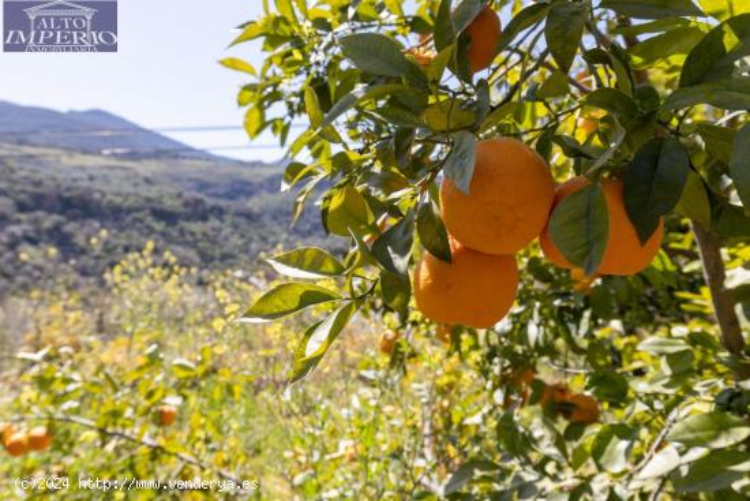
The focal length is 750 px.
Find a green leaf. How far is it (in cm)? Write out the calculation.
Position in the image: (655, 183)
Edge pixels: (638, 236), (671, 138)
Size in pixels = √((671 - 638)² + (236 - 138)²) = 103 px
Physical size ≈ 6.4 cm
Distance from the camera = focal length × physical size / size in pixels = 750 × 6.4 / 103 = 46.6 cm
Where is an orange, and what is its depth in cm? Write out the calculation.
Position in the image: (619, 234)
Edge pixels: (554, 202), (652, 258)
Size in pixels = √((652 - 554)² + (258 - 202)²) = 113 px
Physical size ≈ 7.7 cm
Distance from the camera = focal length × physical size / size in pixels = 750 × 7.7 / 113 = 51.1 cm
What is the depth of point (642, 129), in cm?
48.8
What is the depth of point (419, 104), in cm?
51.6
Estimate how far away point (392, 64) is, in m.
0.511
